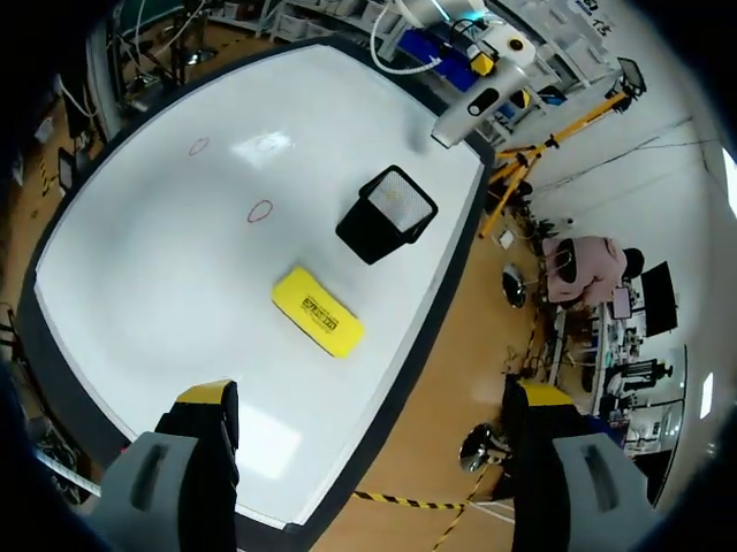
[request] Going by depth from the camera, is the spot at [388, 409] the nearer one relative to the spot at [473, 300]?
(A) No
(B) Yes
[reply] (B) Yes
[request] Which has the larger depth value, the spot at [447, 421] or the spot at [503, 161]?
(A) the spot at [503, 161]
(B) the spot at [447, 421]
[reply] (A) the spot at [503, 161]
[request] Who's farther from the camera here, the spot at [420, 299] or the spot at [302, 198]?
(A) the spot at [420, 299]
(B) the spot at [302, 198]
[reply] (A) the spot at [420, 299]
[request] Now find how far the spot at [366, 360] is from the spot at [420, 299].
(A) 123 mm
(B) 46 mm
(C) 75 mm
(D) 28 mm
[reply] (A) 123 mm
